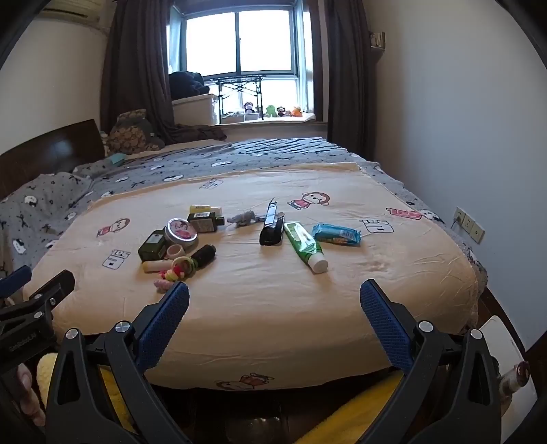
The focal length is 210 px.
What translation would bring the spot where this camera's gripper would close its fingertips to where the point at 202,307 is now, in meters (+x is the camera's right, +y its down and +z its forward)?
(-0.106, 0.087, 0.153)

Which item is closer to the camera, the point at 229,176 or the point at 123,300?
the point at 123,300

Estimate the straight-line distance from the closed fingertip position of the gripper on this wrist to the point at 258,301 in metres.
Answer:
0.180

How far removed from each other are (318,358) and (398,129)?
1.761 metres

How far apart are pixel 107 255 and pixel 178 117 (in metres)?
1.680

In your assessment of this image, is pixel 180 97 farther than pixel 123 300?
Yes

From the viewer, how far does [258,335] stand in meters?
0.262

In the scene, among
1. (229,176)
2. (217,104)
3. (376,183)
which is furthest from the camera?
(217,104)

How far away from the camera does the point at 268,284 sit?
31.8cm

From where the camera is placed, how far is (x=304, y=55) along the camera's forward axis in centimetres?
164.9

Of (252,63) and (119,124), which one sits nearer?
(119,124)

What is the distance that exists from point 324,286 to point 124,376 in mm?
298

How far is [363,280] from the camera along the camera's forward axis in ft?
1.011

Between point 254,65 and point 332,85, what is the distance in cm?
116.4

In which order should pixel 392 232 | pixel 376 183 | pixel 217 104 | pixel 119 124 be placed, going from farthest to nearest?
1. pixel 217 104
2. pixel 119 124
3. pixel 376 183
4. pixel 392 232

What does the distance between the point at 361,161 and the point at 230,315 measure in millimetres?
816

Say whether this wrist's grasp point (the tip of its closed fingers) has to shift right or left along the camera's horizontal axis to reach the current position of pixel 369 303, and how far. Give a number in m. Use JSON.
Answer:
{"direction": "right", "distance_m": 0.050}

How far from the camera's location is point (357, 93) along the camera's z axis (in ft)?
4.769

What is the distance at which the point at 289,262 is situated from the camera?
1.170ft

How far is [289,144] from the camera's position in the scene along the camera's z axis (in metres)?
1.280

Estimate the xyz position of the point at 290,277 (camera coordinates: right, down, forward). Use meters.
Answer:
(0.027, 0.085, 0.327)

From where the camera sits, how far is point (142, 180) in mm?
831

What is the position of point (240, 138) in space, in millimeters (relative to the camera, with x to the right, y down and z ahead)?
(-288, -771, 1769)

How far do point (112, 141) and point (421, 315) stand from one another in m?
2.200

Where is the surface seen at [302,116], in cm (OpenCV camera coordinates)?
(33.1, -122.3, 215.7)

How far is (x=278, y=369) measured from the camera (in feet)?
0.901

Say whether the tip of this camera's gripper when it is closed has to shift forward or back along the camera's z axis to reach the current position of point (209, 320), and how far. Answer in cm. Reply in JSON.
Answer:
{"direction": "forward", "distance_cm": 13.9}
